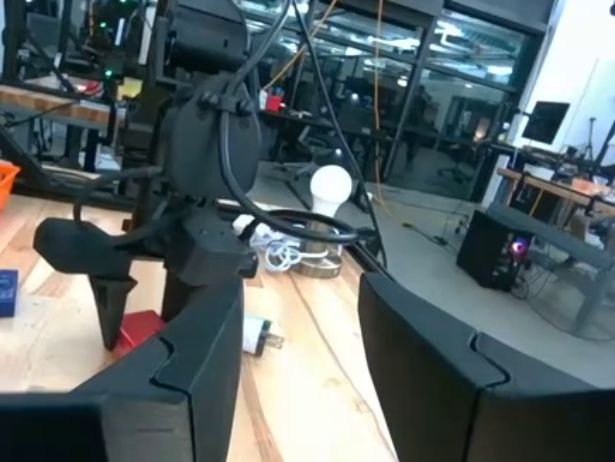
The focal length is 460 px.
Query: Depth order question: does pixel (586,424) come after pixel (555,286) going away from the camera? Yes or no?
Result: no
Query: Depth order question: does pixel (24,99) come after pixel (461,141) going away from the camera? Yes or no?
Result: no
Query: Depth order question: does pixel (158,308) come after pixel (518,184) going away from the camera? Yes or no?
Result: no
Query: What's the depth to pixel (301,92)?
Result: approximately 4.18 m
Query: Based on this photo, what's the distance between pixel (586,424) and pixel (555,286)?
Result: approximately 3.98 m
